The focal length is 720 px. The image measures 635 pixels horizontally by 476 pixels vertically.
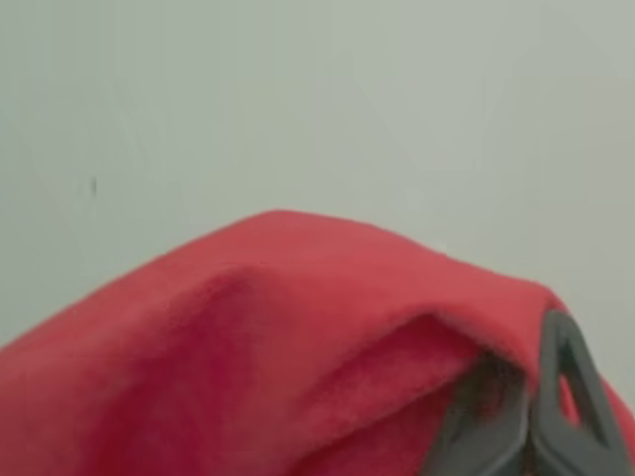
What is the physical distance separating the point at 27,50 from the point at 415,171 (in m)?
0.26

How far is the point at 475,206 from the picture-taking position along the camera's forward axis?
54.7 cm

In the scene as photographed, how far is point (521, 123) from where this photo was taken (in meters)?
0.53

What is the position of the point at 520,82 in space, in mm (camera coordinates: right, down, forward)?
(147, -118, 523)

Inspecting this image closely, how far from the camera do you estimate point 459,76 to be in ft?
1.72

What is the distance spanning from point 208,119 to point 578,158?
0.27 m

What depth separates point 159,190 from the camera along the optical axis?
0.55m

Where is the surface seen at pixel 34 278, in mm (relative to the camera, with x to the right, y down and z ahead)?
(-188, 29, 567)

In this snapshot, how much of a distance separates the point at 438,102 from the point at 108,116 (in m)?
0.22

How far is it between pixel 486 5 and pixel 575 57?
0.08 meters

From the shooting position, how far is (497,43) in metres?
0.52

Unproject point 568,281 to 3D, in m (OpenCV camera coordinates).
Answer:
(0.200, 0.033, 0.557)

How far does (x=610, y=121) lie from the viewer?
527 millimetres

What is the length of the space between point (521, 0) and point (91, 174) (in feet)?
1.05

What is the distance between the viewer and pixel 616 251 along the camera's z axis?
55.3 cm

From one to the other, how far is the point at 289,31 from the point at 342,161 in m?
0.09

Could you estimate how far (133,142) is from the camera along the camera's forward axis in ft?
1.78

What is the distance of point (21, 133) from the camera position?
54.2 cm
